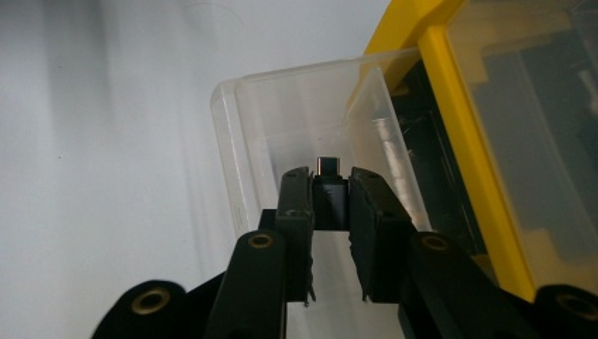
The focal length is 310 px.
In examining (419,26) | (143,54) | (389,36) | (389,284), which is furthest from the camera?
(143,54)

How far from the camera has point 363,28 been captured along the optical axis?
26.7cm

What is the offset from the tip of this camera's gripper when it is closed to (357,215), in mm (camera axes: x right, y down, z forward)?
(8, 7, -24)

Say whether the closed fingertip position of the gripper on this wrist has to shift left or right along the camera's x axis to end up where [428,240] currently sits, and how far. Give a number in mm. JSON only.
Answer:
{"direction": "right", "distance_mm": 21}

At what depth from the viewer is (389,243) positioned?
73mm

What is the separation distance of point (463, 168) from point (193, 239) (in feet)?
0.572

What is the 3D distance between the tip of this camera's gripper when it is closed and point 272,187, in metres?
0.120

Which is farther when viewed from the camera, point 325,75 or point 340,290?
point 340,290

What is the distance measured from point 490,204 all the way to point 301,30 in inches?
8.20

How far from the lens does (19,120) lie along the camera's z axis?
0.730 feet

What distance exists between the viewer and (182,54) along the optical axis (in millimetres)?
247

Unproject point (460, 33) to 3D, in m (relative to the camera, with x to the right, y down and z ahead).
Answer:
(0.069, -0.058, 0.129)

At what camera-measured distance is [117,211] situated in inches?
8.45

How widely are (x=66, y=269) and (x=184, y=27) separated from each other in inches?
7.86

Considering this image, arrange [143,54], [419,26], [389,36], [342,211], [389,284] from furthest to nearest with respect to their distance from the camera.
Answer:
[143,54], [389,36], [419,26], [342,211], [389,284]

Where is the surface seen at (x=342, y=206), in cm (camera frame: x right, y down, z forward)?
(1.4, 1.2, 9.6)

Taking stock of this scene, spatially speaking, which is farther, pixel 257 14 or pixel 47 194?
pixel 257 14

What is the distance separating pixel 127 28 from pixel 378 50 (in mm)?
205

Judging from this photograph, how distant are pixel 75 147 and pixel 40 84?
59 millimetres

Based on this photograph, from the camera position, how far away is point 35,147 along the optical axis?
219mm

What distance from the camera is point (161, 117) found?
0.233 metres

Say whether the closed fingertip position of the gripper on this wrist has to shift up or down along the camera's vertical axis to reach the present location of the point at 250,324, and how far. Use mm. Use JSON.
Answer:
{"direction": "down", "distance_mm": 18}

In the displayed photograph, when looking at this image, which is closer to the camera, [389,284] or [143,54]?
[389,284]

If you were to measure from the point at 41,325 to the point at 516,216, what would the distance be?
0.891 feet

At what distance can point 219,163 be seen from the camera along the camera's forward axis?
0.752 feet

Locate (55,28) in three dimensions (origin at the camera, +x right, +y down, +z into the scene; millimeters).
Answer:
(-193, -111, 241)

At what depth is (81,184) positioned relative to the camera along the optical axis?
0.710ft
